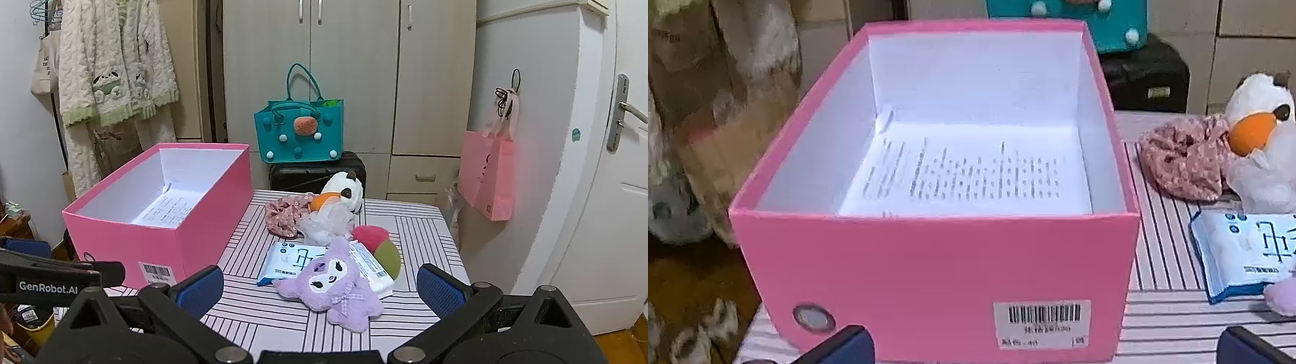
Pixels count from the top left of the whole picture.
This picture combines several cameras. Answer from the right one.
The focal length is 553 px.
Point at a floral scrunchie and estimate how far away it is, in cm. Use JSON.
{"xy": [1183, 153], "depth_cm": 45.4}
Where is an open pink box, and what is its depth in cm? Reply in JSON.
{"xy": [932, 290], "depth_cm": 27.1}
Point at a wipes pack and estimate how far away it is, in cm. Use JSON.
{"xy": [1246, 253], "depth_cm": 36.2}
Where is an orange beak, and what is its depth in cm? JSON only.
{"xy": [1260, 131], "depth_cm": 43.9}
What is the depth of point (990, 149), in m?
0.504
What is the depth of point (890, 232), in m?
0.249
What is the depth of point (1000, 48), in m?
0.490
